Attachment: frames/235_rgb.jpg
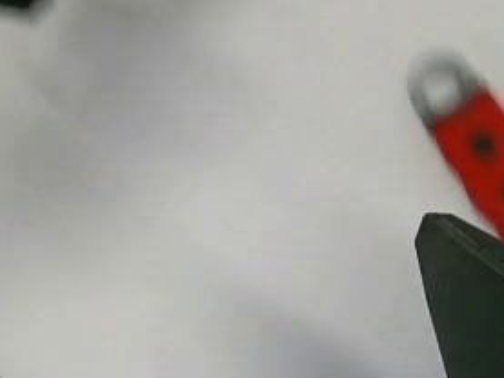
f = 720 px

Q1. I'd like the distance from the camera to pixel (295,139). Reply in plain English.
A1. I'd estimate 15.4 inches.

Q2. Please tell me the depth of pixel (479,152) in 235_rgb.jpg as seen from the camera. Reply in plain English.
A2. It's roughly 12.7 inches from the lens.

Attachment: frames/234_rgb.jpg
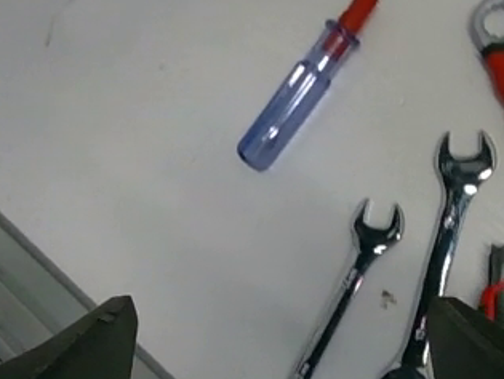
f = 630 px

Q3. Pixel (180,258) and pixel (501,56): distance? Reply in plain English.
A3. That's roughly 8.5 inches.

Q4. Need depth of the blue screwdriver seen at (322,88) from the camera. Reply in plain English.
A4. Roughly 14.3 inches.

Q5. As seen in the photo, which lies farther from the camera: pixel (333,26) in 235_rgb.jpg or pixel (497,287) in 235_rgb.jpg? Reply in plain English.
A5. Pixel (333,26) in 235_rgb.jpg is more distant.

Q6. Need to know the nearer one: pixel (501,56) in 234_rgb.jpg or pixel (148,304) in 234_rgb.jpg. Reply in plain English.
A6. Pixel (501,56) in 234_rgb.jpg is nearer the lens.

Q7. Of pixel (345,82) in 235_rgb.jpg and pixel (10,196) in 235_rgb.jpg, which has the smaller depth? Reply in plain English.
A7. pixel (345,82) in 235_rgb.jpg

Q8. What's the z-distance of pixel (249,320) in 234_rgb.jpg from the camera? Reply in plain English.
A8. I'd estimate 14.3 inches.

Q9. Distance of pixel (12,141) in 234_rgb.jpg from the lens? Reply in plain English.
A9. It's roughly 17.7 inches from the lens.

